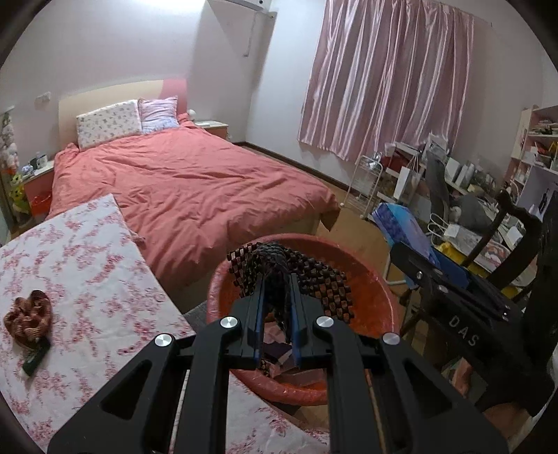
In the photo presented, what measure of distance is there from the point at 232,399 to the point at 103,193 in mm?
1063

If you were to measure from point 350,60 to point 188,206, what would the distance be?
7.581 feet

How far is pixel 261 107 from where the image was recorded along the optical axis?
108.75 inches

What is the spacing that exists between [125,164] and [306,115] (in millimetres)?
2059

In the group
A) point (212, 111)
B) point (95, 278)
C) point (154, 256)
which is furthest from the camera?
point (212, 111)

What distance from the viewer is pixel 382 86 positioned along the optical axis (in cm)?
165.3

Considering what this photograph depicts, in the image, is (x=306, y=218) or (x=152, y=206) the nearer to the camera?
(x=152, y=206)

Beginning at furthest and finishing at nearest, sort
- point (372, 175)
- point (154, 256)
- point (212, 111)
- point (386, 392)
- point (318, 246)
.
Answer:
point (212, 111), point (372, 175), point (154, 256), point (318, 246), point (386, 392)

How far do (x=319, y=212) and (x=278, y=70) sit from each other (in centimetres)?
238.1

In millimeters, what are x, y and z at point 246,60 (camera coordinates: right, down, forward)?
(-445, -2329, 2305)

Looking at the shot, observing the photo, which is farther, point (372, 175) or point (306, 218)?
point (372, 175)

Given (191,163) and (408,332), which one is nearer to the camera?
(408,332)

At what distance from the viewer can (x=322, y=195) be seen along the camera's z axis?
117.7 cm

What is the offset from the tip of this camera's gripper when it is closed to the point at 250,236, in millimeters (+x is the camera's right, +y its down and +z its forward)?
(-104, -5, 676)

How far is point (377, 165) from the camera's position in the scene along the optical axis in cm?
172.0

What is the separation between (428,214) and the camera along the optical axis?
4.855 feet

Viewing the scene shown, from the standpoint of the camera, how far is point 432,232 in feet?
2.771

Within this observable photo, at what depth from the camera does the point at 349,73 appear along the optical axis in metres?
1.818

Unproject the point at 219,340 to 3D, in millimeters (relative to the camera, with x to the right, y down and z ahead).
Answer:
(-20, 38, 64)

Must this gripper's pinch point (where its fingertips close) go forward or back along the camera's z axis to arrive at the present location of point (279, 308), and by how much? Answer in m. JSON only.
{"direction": "back", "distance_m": 0.020}

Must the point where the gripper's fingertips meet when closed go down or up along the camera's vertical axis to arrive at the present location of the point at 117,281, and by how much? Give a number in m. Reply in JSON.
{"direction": "down", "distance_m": 0.036}

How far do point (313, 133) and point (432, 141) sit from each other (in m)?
1.397

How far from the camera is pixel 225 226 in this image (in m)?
0.749

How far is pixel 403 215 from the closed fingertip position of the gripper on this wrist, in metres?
0.119

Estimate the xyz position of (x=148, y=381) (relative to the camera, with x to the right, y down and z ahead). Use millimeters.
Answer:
(-38, 45, 42)

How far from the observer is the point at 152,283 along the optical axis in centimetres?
23.6

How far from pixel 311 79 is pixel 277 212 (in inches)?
81.62
